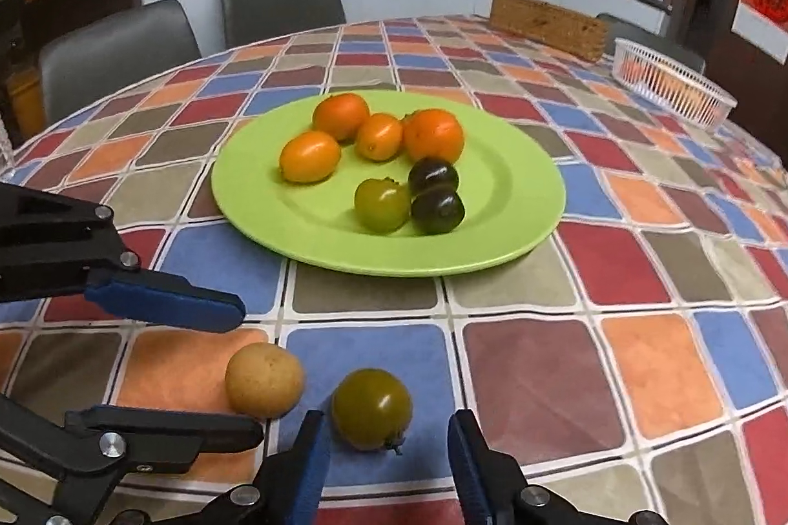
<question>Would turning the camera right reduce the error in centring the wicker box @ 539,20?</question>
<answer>yes</answer>
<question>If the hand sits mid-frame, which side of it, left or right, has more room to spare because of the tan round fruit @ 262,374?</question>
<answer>right</answer>
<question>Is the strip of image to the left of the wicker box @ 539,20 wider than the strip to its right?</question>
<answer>yes</answer>
